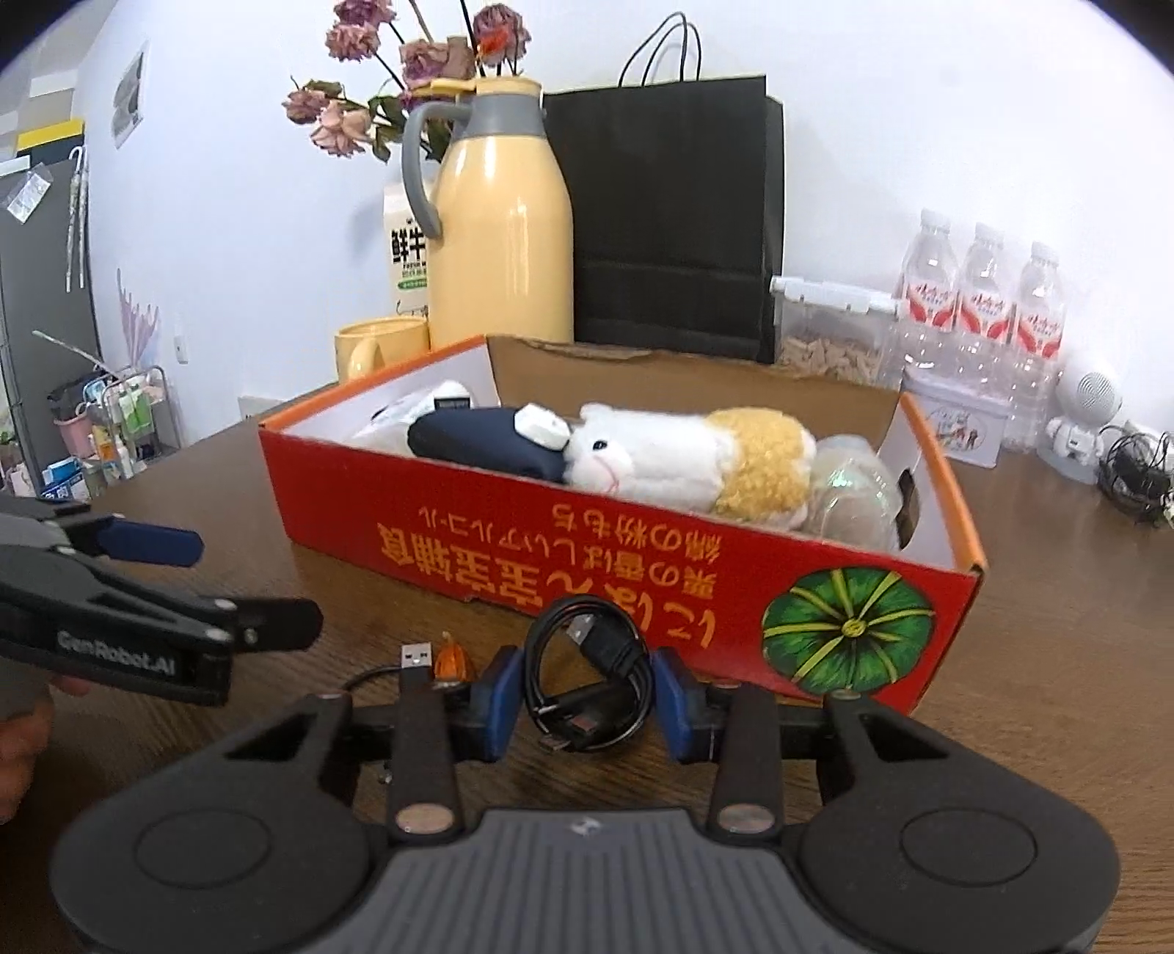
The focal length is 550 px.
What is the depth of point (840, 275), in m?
0.506
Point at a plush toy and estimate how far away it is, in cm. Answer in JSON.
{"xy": [739, 461], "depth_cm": 23.0}
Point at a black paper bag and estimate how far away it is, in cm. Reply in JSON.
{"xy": [670, 170], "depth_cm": 44.2}
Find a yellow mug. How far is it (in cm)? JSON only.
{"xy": [365, 346], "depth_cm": 43.6}
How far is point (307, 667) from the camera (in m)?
0.202
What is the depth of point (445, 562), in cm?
23.1
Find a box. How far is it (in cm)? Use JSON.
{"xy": [727, 594], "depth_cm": 17.9}
